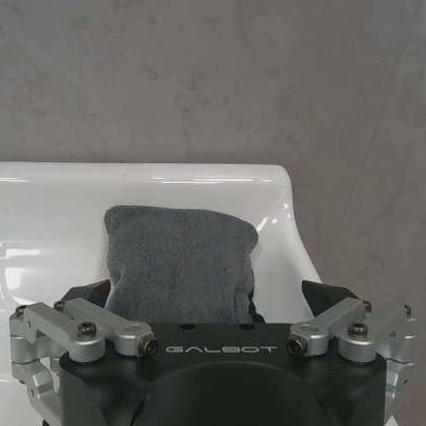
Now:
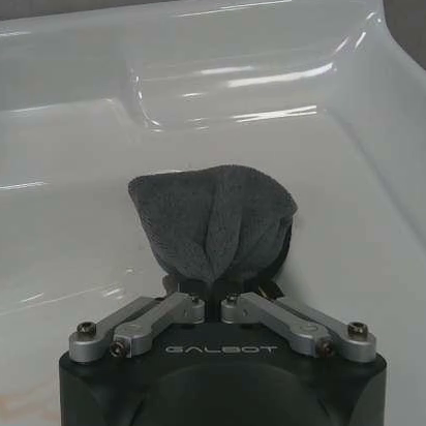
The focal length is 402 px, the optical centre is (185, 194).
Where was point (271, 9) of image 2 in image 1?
[169, 187]
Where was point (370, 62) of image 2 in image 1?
[271, 264]
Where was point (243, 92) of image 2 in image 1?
hidden
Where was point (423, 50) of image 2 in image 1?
[347, 235]
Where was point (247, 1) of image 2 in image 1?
[144, 174]
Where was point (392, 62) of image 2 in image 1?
[293, 270]
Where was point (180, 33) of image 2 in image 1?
[60, 200]
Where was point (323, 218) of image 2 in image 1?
out of view
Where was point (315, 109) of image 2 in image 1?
hidden
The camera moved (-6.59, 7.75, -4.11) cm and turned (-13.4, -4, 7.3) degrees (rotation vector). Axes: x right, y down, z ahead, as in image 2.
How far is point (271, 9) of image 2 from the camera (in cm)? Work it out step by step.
Match in image 1: (169, 187)
Lens distortion: small
Without the rotation = (169, 187) rotated by (13.4, 4, -7.3) degrees = (190, 91)
Disparity in y = 91 - 9 = 82 px
Pixels from centre = 91 - 194 = -103 px
Depth = (focal length * move down - pixels from centre * move ahead) / disparity = (402 * 7.75 - (-103) * (-4.11)) / 82 = (3115.5 - 423.33) / 82 = 2692.17 / 82 = 32.8 cm
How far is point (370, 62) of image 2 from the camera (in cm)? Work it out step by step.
Match in image 1: (271, 264)
Lens distortion: small
Without the rotation = (271, 264) rotated by (13.4, 4, -7.3) degrees = (302, 156)
Disparity in y = 156 - 62 = 94 px
Pixels from centre = 156 - 194 = -38 px
Depth = (focal length * move down - pixels from centre * move ahead) / disparity = (402 * 7.75 - (-38) * (-4.11)) / 94 = (3115.5 - 156.18) / 94 = 2959.32 / 94 = 31.5 cm
